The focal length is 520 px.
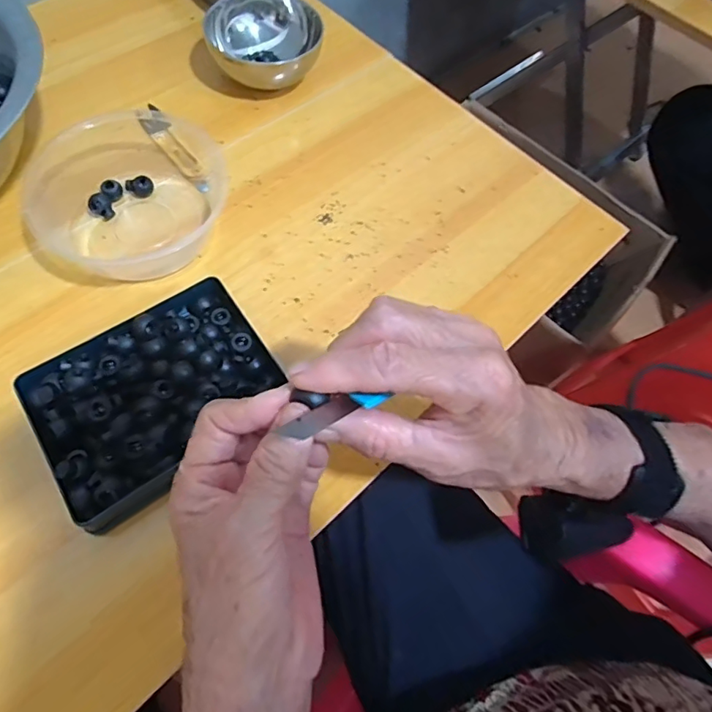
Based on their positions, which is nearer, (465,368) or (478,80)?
(465,368)

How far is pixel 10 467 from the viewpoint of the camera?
0.329m

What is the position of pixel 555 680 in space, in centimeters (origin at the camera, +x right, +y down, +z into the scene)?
(12.3, 20.0, 36.9)

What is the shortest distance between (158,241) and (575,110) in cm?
88.1

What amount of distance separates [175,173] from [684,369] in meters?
0.481

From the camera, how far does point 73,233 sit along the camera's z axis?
1.290ft

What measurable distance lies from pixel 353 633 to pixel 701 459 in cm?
27.8

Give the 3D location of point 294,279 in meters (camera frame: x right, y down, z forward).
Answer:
(-0.051, -0.064, 0.409)

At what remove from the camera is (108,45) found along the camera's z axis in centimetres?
48.4

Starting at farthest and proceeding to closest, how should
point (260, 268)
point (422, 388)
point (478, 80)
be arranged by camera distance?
point (478, 80) → point (260, 268) → point (422, 388)

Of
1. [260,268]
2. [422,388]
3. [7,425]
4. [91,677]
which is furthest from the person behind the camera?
[260,268]

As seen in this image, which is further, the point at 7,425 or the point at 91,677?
the point at 7,425

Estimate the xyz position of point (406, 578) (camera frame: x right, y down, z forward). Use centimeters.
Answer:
(3.6, 16.5, 42.8)

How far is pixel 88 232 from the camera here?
0.396 meters

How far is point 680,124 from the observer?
779mm

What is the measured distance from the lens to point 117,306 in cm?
37.6

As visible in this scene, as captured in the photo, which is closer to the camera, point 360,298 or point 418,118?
point 360,298

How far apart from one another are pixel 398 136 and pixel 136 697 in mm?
462

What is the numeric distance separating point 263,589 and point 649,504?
213 mm

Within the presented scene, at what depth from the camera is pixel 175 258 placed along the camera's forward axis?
399 millimetres

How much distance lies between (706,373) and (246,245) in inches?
16.17

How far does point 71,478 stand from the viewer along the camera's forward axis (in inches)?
11.89

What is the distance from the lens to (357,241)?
1.408 ft
